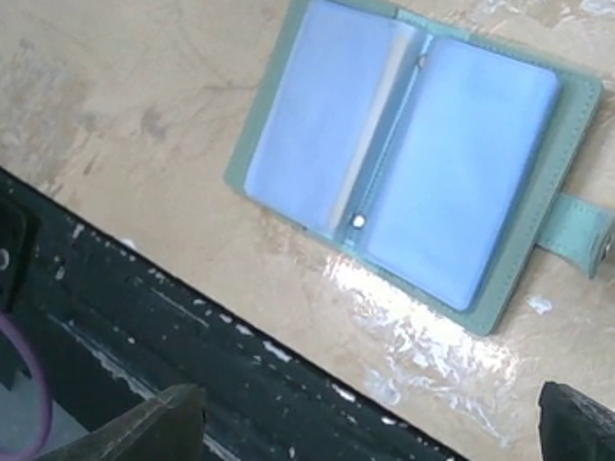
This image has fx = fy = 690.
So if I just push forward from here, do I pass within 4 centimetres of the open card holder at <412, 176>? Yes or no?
no
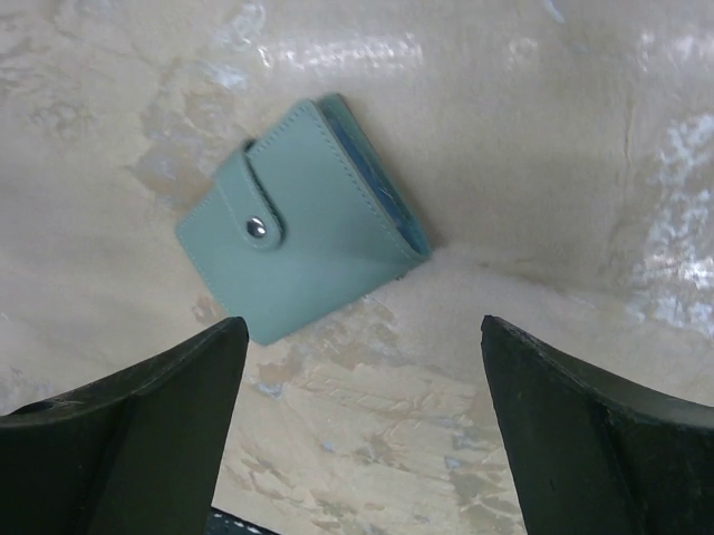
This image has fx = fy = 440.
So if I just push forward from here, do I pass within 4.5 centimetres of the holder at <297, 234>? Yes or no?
yes
